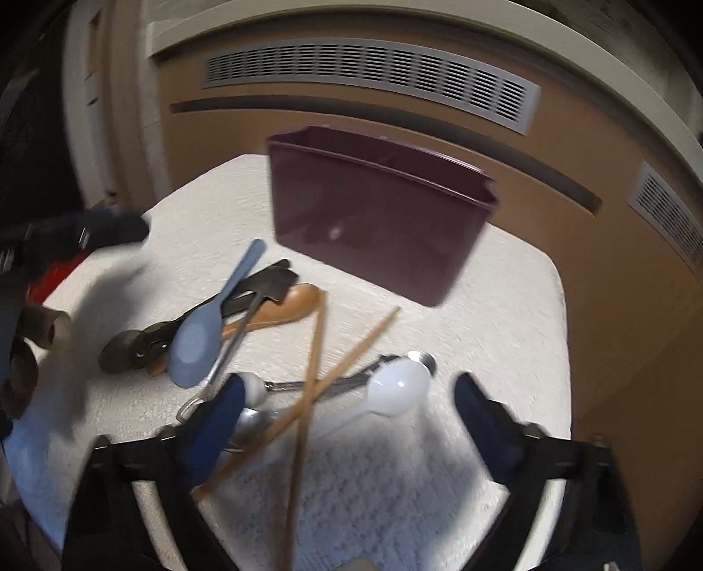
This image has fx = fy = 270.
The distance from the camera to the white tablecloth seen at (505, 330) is 21.2 cm.
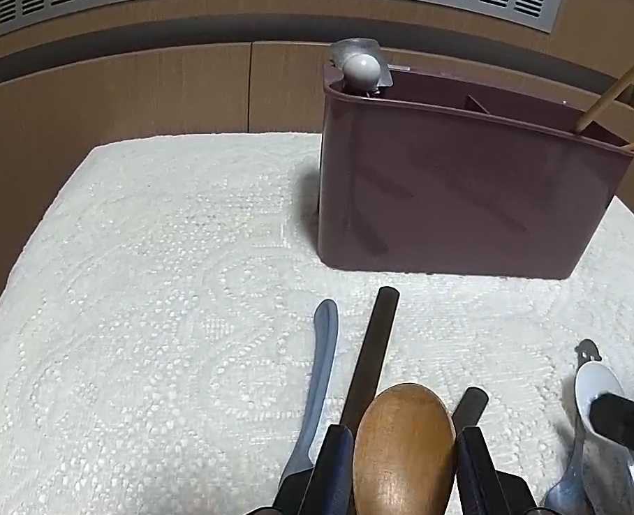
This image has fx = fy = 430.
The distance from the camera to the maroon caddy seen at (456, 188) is 21.1 cm.
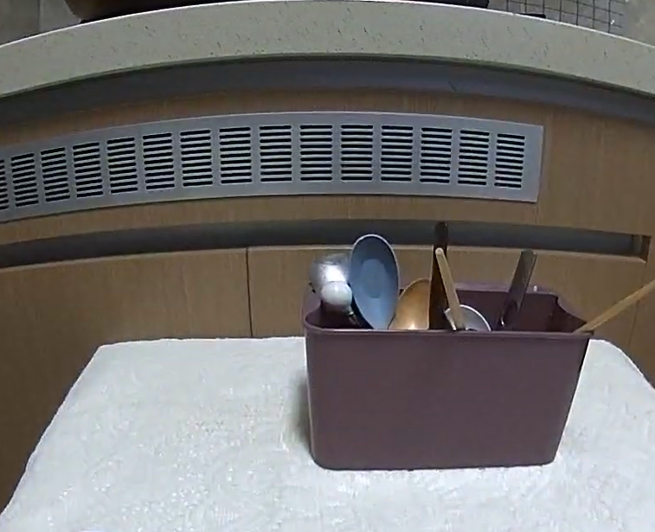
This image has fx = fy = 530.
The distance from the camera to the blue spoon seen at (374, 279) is 35.0 cm.
